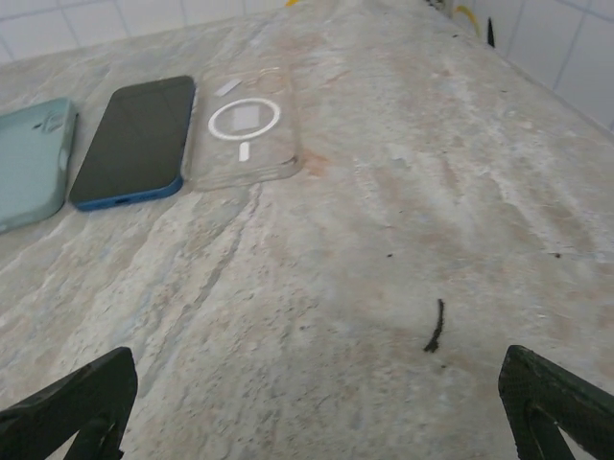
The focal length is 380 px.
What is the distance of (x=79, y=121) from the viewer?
0.31 metres

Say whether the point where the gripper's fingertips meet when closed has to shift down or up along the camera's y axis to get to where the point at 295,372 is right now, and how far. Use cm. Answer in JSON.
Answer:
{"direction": "down", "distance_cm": 2.2}

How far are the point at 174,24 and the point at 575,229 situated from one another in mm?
478

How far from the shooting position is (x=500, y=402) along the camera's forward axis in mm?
134

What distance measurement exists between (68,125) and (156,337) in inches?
8.54

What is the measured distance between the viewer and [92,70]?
0.38 m

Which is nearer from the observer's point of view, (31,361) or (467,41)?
(31,361)

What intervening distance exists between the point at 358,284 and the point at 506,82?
211 mm

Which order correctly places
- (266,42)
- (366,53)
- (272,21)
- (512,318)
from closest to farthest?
(512,318) → (366,53) → (266,42) → (272,21)

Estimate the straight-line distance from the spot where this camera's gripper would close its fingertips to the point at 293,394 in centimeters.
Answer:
5.8

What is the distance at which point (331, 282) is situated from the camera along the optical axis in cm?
17.7

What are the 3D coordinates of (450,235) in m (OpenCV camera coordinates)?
(0.070, 0.002, 0.188)

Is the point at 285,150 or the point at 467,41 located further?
the point at 467,41

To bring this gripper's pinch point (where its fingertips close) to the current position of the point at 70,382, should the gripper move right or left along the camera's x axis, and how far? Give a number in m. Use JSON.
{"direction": "left", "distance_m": 0.049}

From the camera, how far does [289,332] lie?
16.2cm

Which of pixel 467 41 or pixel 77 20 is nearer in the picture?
pixel 467 41

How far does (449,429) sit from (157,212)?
0.612 feet

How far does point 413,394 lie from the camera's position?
139 mm

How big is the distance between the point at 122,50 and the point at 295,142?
0.946 feet

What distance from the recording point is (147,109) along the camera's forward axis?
292mm

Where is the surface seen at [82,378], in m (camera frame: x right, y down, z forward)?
(-0.046, 0.030, 0.075)

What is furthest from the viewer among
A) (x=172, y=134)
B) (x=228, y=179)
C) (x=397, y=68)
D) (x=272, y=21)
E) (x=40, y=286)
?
(x=272, y=21)

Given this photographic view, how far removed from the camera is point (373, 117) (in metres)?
0.27

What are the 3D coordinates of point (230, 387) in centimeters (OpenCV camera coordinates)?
(-3.2, 6.3, 14.9)

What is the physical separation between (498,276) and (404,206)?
6.0 cm

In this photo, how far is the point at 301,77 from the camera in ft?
1.05

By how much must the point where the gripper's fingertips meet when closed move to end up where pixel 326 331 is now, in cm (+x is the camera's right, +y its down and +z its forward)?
(0.5, 0.8, 6.6)
